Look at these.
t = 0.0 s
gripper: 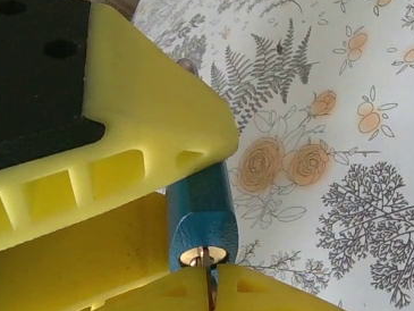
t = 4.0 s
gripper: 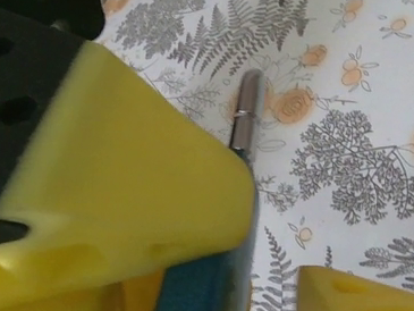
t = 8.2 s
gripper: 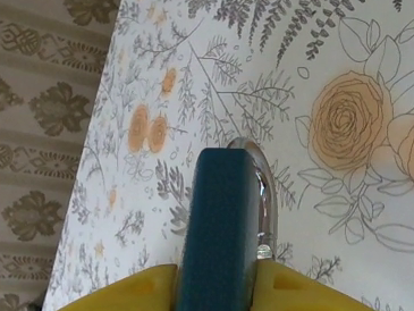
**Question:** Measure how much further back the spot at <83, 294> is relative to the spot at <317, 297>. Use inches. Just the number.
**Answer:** 12.9

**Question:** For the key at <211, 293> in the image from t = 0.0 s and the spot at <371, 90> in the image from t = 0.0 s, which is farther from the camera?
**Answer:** spot at <371, 90> in the image from t = 0.0 s

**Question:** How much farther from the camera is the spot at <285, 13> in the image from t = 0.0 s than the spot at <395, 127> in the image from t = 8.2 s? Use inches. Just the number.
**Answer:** 7.5

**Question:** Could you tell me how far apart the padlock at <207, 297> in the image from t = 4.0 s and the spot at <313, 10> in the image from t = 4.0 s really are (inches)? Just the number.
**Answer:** 11.7

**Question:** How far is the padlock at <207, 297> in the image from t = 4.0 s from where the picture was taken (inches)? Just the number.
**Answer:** 2.8

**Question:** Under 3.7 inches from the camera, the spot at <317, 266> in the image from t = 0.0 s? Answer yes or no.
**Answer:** No.

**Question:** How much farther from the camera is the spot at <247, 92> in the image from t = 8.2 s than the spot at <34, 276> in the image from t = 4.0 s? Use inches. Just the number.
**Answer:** 6.6

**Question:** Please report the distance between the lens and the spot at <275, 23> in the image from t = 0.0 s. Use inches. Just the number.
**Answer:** 13.6

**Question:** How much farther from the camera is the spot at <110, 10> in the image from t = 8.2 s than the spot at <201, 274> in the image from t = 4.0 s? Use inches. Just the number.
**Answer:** 18.5

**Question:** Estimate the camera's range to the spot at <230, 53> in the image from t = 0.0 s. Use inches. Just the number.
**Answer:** 15.0

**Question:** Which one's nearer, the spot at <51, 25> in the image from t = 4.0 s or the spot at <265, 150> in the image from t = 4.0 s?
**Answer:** spot at <51, 25> in the image from t = 4.0 s

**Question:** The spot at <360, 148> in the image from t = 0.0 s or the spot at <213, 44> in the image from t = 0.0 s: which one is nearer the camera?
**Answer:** spot at <360, 148> in the image from t = 0.0 s

